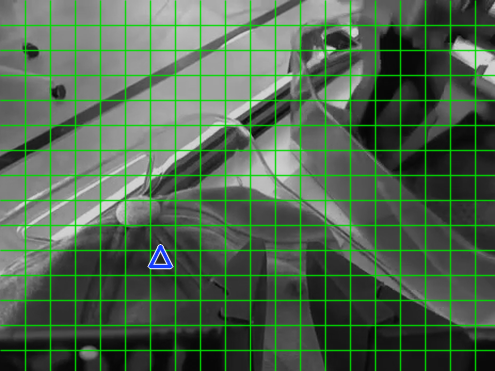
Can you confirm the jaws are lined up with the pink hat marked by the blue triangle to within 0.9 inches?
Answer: No
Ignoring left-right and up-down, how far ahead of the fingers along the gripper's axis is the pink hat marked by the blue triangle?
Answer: Roughly 1.0 inches.
